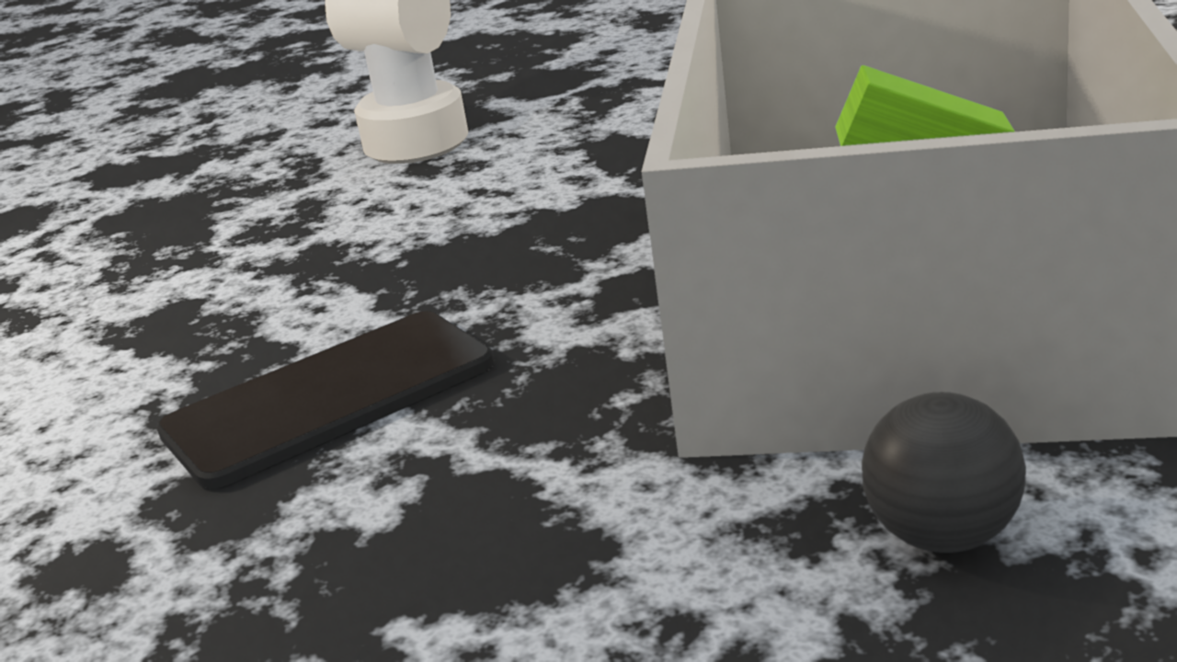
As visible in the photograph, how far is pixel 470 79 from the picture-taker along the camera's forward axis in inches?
40.45

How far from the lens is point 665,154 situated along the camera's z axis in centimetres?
49.7

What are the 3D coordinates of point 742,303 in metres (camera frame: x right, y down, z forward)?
(0.056, -0.010, 0.505)

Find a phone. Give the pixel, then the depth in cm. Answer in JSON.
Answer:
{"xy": [321, 398], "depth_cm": 60.6}

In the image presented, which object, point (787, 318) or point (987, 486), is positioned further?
point (787, 318)

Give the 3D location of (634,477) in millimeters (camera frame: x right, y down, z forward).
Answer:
(18, 56, 532)

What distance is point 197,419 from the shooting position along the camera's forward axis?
1.984ft

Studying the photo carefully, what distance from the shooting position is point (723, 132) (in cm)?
74.0

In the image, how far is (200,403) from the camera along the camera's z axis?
0.618 m

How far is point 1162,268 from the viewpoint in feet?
1.564

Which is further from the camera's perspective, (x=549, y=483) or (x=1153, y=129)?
(x=549, y=483)

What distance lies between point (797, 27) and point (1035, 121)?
140mm

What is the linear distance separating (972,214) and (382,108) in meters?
0.491

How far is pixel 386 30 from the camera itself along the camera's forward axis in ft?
2.772

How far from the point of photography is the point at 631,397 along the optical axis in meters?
0.586

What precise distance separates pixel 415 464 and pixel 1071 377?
0.256m

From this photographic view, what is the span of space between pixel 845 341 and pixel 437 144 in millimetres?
436

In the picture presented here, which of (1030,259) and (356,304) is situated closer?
(1030,259)
